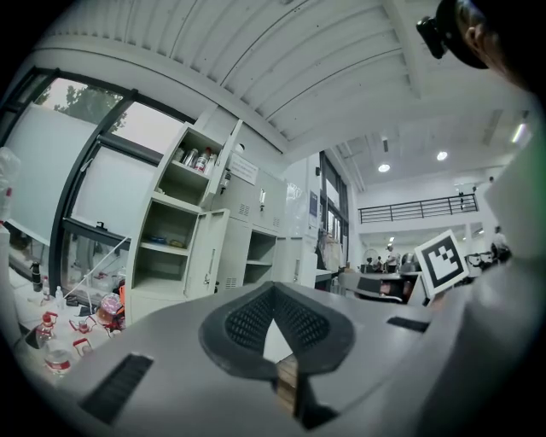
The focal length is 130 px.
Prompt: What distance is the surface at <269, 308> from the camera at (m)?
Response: It's about 0.094 m away.

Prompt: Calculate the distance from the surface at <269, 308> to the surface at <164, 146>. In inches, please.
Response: It's about 68.1 in.

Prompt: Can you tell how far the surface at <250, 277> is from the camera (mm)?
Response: The camera is 1166 mm from the surface at <250, 277>.

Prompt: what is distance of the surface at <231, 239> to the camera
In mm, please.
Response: 731 mm, roughly.

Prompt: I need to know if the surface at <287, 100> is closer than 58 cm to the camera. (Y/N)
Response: N.

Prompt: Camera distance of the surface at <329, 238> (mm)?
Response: 2563 mm from the camera.

